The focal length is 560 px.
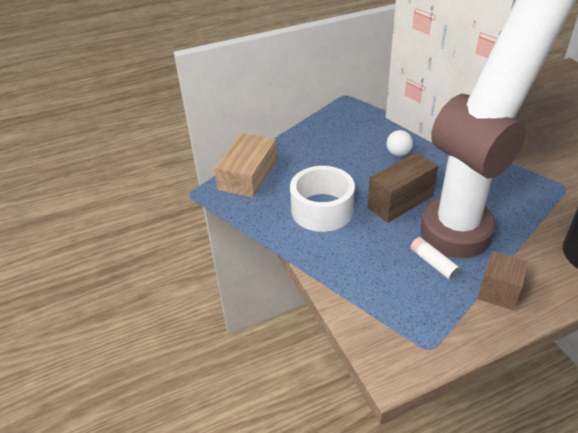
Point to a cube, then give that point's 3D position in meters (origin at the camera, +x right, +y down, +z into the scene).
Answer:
[502,280], at (0.257, 0.078, 0.667)

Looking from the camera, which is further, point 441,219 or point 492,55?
point 441,219

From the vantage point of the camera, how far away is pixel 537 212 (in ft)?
2.687

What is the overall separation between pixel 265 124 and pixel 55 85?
1.848 metres

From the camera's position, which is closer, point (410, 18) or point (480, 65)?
point (480, 65)

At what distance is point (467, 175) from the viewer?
2.250 feet

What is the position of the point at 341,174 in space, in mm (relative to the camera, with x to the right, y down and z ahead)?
(78, -62, 826)

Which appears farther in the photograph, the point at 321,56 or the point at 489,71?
the point at 321,56

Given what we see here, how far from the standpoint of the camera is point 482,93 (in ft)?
2.097

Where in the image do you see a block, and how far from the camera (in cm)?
(246, 164), 86.2 cm

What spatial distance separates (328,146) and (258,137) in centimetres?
12.6

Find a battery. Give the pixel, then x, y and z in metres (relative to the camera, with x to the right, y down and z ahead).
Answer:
[435,258], at (0.193, 0.055, 0.734)

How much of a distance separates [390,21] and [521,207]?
52.4cm

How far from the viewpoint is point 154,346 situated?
5.072 ft

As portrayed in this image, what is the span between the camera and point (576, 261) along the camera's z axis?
0.732m

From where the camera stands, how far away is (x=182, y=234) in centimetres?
187.2

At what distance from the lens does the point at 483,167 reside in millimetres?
643

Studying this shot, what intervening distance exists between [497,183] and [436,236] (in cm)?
19.5

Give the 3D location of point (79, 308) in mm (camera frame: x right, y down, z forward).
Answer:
(-612, 267, 1658)

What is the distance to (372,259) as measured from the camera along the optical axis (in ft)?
2.504
